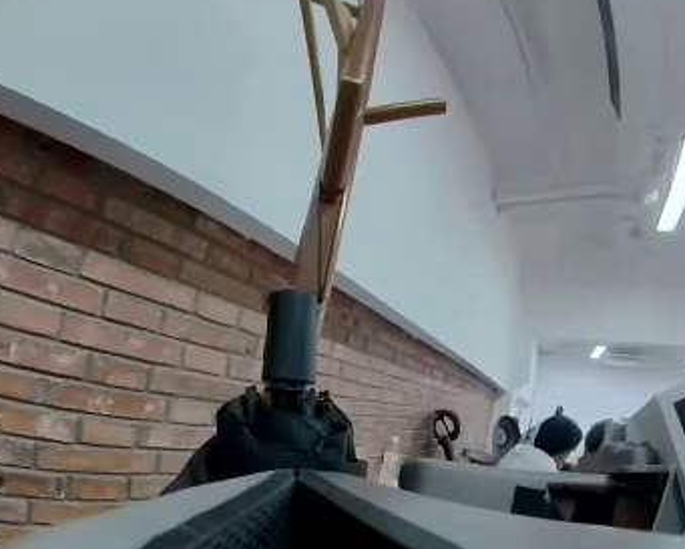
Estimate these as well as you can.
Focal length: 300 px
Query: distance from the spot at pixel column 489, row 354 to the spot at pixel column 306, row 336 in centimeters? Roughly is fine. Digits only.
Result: 242
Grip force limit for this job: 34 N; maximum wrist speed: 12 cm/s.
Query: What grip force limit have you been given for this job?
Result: 34 N
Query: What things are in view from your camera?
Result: In view are a wooden coat stand, a folded black umbrella, a brick and white wall, ceiling lights, and someone in a dark hat in the background.
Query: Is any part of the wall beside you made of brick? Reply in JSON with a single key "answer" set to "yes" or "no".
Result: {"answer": "yes"}
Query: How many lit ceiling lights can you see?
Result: You can see two lit ceiling lights.
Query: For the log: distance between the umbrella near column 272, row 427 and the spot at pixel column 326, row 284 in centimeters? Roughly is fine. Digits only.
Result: 11
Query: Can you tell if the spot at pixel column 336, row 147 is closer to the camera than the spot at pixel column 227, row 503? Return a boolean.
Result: false
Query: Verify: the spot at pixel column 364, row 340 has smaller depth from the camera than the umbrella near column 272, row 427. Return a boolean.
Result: false
